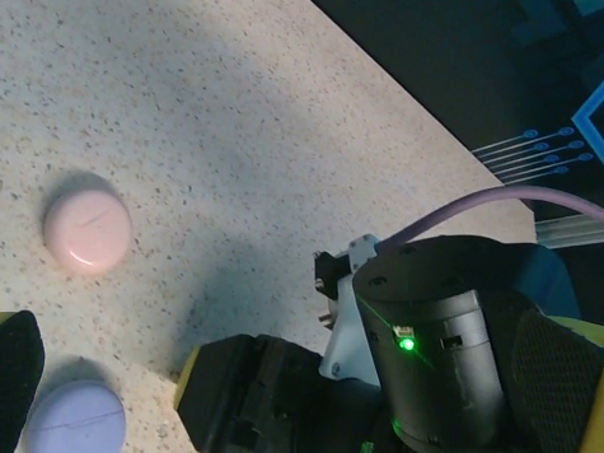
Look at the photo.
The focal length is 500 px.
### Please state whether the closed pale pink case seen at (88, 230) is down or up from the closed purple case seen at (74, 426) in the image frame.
Up

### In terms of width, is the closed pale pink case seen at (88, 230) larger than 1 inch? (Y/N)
Y

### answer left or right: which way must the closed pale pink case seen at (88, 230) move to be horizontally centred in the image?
Right

